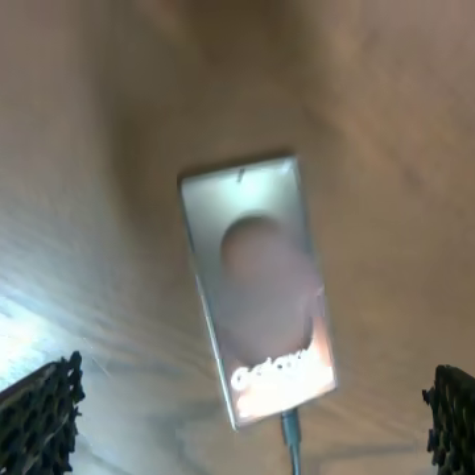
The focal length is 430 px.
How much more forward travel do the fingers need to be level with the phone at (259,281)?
6.3 in
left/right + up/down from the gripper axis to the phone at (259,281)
left by 0.1 in; down by 2.8 in
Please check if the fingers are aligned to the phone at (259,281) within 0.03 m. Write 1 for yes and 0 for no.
0
